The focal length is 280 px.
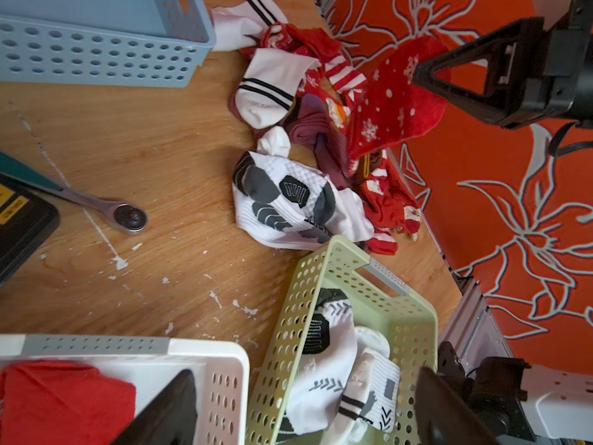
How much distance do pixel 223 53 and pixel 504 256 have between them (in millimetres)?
669

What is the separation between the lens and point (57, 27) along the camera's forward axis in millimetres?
238

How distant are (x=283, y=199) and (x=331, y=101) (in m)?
0.29

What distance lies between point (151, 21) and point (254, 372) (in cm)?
43.4

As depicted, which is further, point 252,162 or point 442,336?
point 442,336

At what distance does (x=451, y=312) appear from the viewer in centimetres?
57.2

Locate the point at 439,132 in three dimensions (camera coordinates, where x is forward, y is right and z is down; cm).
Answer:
(62.4, 31.9, -18.8)

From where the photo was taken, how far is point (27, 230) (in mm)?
230

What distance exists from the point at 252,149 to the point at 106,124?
17.5 centimetres

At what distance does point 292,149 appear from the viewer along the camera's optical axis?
0.46 metres

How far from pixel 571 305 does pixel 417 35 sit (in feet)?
1.98

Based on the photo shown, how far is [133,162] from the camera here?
1.033 ft

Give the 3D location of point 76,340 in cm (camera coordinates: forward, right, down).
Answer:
(18.2, -13.8, 6.9)

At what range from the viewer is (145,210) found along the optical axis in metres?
0.31

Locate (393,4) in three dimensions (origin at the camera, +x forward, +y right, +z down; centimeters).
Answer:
(60.9, 21.1, -44.4)

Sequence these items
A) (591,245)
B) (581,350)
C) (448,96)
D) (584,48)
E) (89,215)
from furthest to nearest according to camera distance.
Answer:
(581,350), (591,245), (89,215), (448,96), (584,48)

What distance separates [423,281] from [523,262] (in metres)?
0.24

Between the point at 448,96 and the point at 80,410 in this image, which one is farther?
the point at 448,96

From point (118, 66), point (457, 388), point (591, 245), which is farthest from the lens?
point (591, 245)

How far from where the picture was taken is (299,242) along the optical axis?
1.210 feet

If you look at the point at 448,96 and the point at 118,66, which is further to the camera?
the point at 118,66

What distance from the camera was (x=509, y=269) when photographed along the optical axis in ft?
2.01

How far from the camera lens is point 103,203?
277 millimetres
